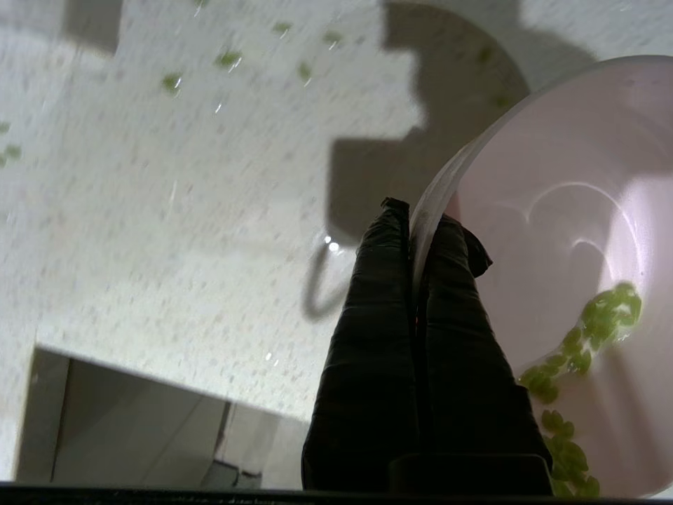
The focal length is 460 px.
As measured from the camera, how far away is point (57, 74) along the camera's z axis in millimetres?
205

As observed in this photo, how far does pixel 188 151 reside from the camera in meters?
0.215

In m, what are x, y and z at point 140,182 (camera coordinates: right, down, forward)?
(-0.088, -0.032, 0.216)

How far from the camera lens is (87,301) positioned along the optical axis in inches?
8.97

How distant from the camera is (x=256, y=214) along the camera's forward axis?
0.222m

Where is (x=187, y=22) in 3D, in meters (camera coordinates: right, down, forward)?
(-0.064, -0.099, 0.204)

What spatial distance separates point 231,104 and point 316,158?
0.145 ft

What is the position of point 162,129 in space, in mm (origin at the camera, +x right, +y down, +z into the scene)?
(-77, -55, 213)

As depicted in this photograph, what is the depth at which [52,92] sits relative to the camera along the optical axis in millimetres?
206

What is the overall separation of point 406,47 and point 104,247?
0.547ft

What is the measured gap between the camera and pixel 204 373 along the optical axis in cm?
24.0

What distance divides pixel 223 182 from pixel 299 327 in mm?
80

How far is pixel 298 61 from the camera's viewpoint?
21.0cm

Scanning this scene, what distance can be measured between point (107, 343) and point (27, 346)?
0.126ft

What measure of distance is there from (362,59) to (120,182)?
122 mm

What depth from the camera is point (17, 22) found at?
202 mm

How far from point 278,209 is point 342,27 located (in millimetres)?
86

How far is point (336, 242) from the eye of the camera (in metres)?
0.228
